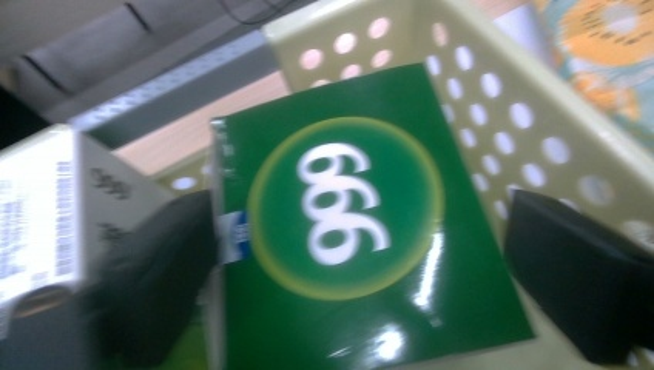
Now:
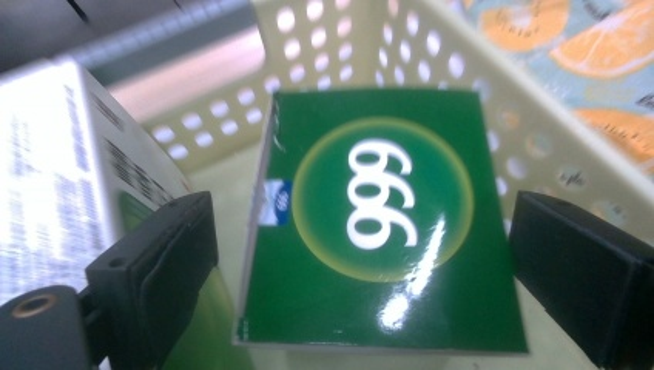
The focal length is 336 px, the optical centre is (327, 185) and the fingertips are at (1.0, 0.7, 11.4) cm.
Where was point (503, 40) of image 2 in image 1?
[591, 50]
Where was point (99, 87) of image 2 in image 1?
[96, 148]
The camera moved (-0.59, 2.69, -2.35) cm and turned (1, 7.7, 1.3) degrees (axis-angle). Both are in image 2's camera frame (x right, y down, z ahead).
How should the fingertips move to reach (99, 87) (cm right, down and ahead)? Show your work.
In image 1: (96, 148)
Lens distortion: small
Without the rotation = (96, 148) rotated by (-1, -7.7, -1.3) degrees = (22, 156)
Shift in x = 22 - 99 = -77 px
Pixels from centre = 22 - 327 = -305 px
Depth = (focal length * move right - pixels from centre * move ahead) / shift = (336 * (-0.59) - (-305) * (-2.35)) / (-77) = (-198.24 - 716.75) / (-77) = -914.99 / (-77) = 11.9 cm
Right of the camera = (x - centre x) * depth / focal length = (99 - 327) * 11.9 / 336 = -8.1 cm
Down from the camera = (y - centre y) * depth / focal length = (87 - 185) * 11.9 / 336 = -3.5 cm
Offset = (right, down, depth) - fingertips = (-8.1, -3.5, 11.9) - (1.0, 0.7, 11.4) = (-9.1, -4.2, 0.5) cm
Between the fingers? no
